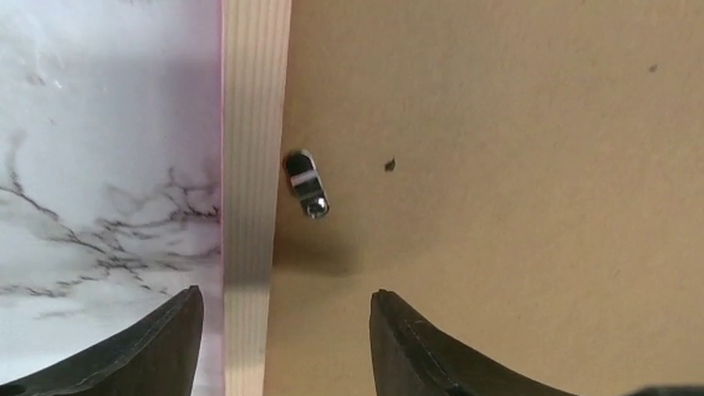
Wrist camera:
Vertical direction in the photo, the small metal clip to the brown board at (524, 74): up.
Horizontal direction the brown board at (524, 74) must be moved in the image to align with the gripper: left.
Moving the small metal clip over to the brown board at (524, 74) requires a horizontal shift in the frame to the right.
